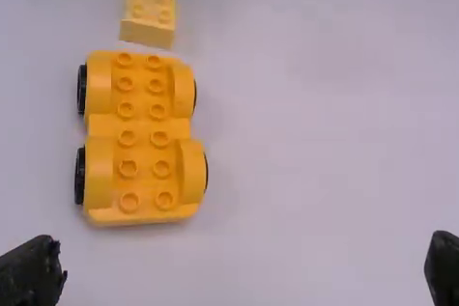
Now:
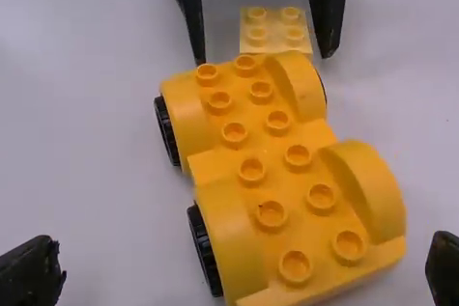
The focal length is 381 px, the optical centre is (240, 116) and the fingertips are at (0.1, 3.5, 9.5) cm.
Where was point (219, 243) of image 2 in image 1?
[90, 175]
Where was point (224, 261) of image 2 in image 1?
[89, 186]
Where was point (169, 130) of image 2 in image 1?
[83, 92]
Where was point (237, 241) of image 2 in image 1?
[101, 177]
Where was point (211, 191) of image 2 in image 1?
[96, 142]
